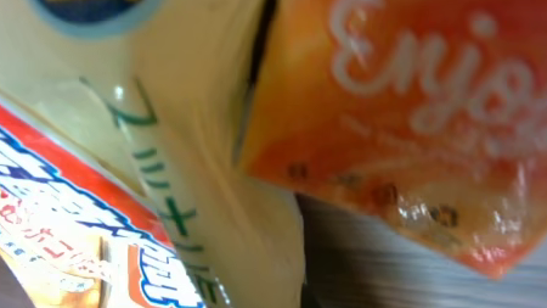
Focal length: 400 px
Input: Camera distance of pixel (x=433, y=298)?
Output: ~10.8 centimetres
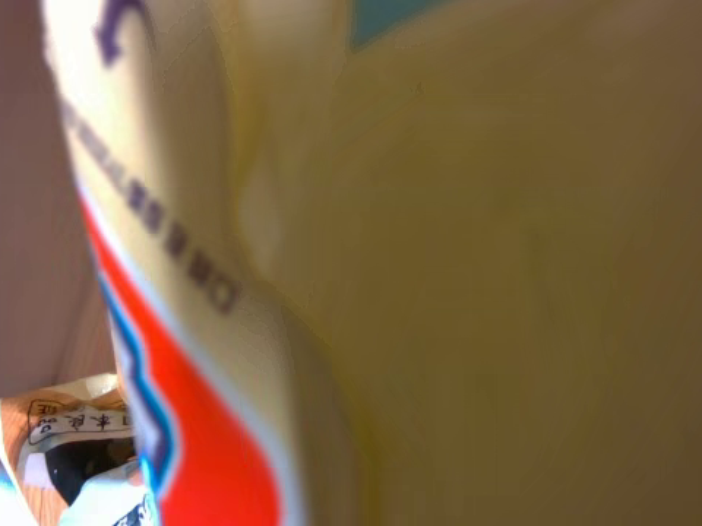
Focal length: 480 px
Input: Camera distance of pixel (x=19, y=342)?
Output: ~37.9 centimetres
